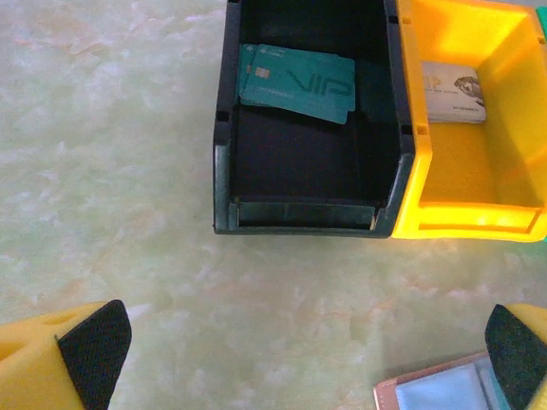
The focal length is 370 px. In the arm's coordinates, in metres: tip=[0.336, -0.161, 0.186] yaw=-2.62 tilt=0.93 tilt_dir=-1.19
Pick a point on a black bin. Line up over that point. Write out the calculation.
Black bin: at (294, 173)
Spot straight below the gripper: (260, 325)
Offset right in the picture ≈ 0.019 m
Offset up in the picture ≈ 0.110 m
Picture right, in the arm's axes = (cos(yaw), sin(yaw)) = (cos(-2.62), sin(-2.62)) = (-0.867, -0.498)
Picture up, in the arm's axes = (-sin(yaw), cos(yaw)) = (0.498, -0.867)
Move = offset right · picture right + offset up · picture up = 0.019 · (-0.867, -0.498) + 0.110 · (0.498, -0.867) = (0.038, -0.105) m
Goal = tip + move = (0.336, -0.161) + (0.038, -0.105) = (0.374, -0.266) m
Length of the move = √(0.038² + (-0.105)²) = 0.112 m
Lined up already (within 0.02 m)? 0.112 ≥ 0.02, so no
